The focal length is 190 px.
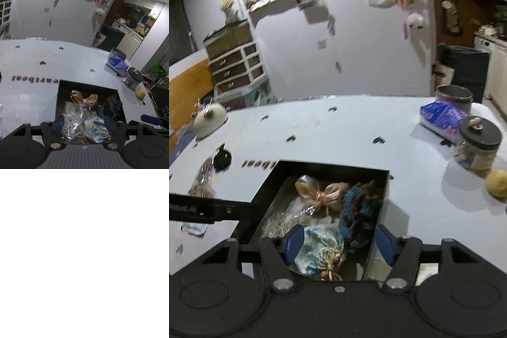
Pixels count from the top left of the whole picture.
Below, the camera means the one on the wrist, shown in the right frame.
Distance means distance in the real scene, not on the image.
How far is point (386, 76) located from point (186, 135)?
1.362 metres

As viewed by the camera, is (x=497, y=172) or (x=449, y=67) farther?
(x=449, y=67)

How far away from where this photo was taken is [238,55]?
96.6 centimetres

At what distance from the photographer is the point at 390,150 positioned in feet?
1.331

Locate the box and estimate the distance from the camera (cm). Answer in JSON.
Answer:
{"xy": [332, 166], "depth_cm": 30.8}

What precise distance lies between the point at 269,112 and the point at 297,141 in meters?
0.278

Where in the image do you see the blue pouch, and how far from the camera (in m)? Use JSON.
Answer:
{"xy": [320, 248], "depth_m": 0.227}

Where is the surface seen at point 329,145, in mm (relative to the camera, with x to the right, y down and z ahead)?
(-20, -55, 457)

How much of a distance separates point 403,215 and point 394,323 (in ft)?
0.880

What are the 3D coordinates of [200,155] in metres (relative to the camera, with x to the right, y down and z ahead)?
(-0.502, -0.056, 0.579)

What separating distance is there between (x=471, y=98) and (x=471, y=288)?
54.8 centimetres

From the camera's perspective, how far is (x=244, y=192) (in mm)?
396

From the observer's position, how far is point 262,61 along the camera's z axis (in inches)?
46.36

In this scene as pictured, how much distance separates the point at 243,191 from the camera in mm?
402

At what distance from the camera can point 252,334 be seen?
0.109 ft

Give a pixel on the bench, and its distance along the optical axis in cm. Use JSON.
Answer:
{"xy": [337, 130], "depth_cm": 49.6}

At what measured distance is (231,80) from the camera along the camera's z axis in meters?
1.094

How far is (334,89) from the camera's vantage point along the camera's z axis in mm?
1247

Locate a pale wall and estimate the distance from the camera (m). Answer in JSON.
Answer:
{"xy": [363, 52], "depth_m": 1.018}

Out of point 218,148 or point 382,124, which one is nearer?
point 382,124

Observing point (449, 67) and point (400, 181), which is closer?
point (400, 181)
